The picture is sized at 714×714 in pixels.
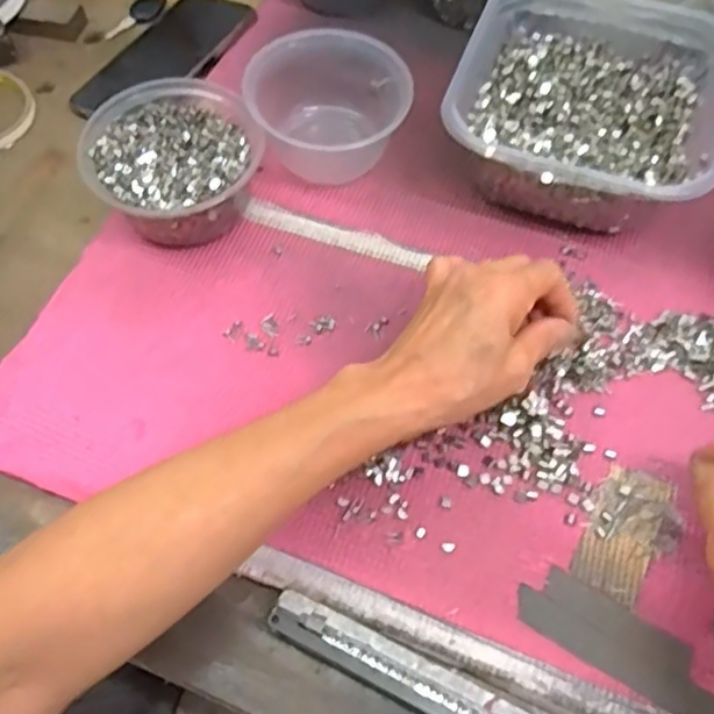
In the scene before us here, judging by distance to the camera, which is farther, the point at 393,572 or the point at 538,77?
the point at 538,77

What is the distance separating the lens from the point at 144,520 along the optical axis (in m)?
0.302

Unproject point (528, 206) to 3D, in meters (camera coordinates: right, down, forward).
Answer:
(0.116, -0.102, 0.478)

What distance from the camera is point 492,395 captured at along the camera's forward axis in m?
0.365

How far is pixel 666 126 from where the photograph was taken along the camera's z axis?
494mm

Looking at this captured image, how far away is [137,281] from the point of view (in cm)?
47.1

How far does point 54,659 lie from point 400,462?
0.665ft

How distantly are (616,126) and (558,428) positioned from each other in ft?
0.771

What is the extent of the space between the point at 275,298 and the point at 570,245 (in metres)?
0.204

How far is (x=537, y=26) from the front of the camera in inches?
20.19

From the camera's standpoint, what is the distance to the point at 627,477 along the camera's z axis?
40.4cm

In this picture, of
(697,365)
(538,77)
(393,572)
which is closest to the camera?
(393,572)

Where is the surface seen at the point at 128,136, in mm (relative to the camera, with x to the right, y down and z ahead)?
(-151, -146, 468)

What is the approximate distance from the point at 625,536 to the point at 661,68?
0.335m

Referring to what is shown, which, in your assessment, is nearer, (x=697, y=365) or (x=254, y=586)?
(x=254, y=586)

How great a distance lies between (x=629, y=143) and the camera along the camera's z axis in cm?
49.2

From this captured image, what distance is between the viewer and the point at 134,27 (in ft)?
2.000

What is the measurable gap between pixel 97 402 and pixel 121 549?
0.155 meters

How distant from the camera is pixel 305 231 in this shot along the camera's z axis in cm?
49.2

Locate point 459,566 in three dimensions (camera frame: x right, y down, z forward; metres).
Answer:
(0.056, 0.113, 0.382)

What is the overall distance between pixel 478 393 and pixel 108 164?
0.911 feet

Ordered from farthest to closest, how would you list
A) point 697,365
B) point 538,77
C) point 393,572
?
point 538,77, point 697,365, point 393,572
